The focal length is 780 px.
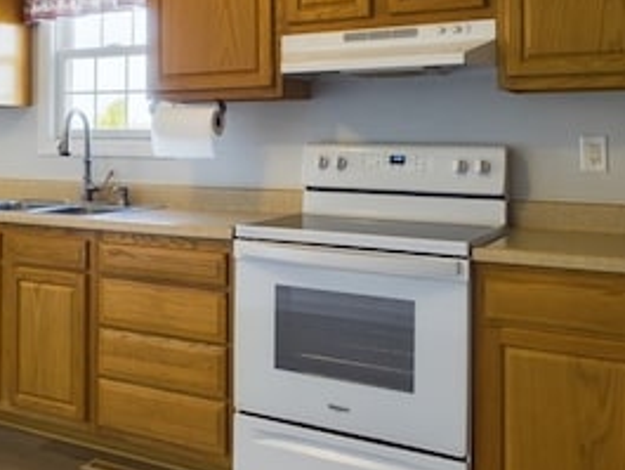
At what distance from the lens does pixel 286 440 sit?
8.61 ft

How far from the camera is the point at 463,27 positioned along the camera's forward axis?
2463 millimetres

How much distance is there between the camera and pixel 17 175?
3.74 m

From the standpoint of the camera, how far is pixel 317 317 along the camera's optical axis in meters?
2.54

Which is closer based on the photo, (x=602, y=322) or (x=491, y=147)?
(x=602, y=322)

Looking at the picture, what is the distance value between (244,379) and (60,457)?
868 mm

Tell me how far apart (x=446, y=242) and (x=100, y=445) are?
5.32 ft

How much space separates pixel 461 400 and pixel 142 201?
1.68 m

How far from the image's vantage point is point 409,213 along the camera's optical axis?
2.87m

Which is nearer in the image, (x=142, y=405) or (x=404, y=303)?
(x=404, y=303)

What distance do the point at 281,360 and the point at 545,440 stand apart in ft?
2.57

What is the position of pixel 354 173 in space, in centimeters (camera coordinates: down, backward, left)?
(-24, -294, -15)

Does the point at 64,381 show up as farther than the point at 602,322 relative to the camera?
Yes

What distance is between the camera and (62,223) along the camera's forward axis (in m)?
2.90

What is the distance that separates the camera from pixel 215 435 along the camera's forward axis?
2.77m

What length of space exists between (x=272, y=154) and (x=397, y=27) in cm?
82

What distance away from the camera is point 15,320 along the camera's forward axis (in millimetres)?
3077

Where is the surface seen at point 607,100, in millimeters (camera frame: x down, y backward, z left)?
(-452, -2670, -941)

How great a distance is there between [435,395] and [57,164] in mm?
2158

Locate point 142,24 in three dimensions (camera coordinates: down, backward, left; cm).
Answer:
(-96, -341, 78)

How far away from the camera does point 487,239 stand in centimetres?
244
